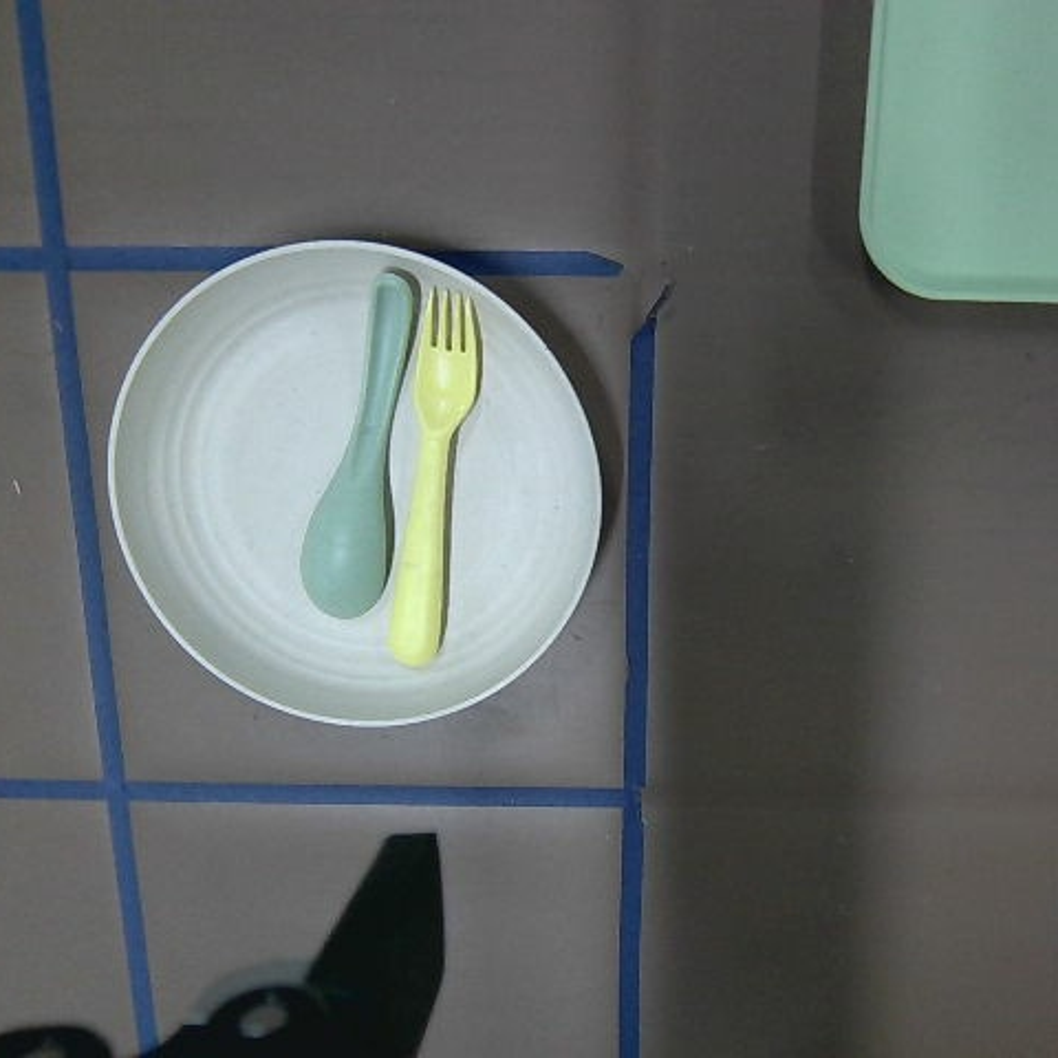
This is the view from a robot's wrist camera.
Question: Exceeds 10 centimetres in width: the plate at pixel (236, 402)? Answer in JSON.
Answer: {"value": true}

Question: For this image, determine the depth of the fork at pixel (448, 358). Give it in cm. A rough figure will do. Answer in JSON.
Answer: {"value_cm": 42}

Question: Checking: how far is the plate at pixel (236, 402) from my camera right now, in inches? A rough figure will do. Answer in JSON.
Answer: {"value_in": 17}

